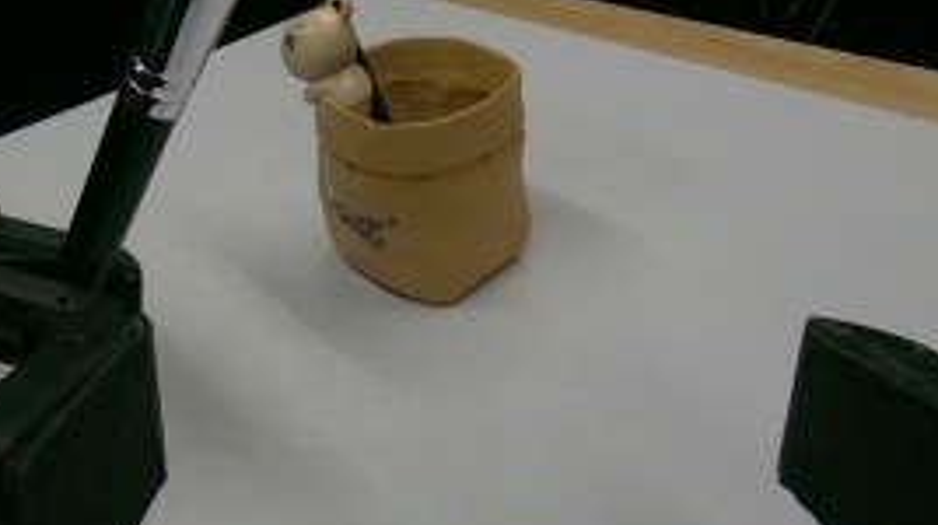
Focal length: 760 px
A gripper closing on the pot needs an opening of about 8 cm.
Comparing the pot and the brush, the smaller distance from the camera belongs to the brush.
The distance separating the brush at (173, 64) and the pot at (425, 197) is roughly 13 cm.
